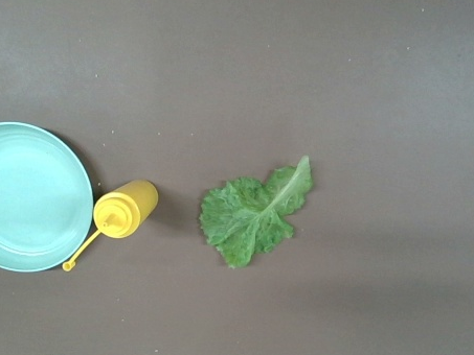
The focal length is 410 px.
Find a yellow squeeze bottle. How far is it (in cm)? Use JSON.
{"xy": [121, 210], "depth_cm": 39.7}
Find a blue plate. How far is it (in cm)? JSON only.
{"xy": [17, 186], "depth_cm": 54.2}
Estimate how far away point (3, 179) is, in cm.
54.0
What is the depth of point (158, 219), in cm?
55.4
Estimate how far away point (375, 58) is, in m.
0.503
